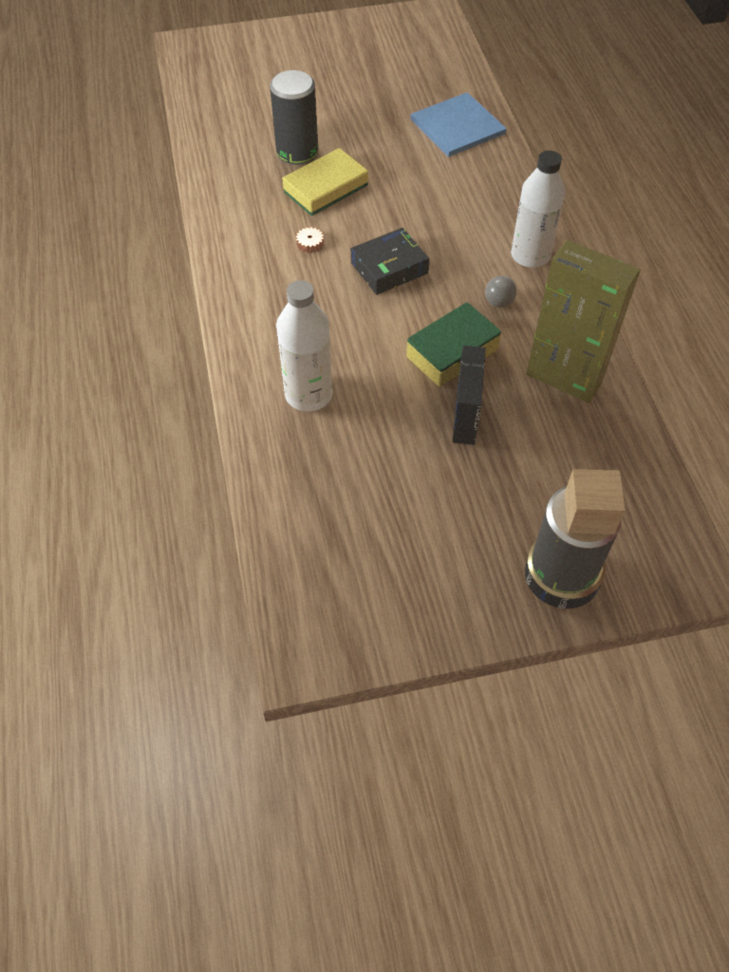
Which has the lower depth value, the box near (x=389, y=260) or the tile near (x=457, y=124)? The box
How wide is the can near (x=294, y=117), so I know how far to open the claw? 0.06 metres
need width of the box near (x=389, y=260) 0.09 metres
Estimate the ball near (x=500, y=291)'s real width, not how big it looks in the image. 0.04 metres
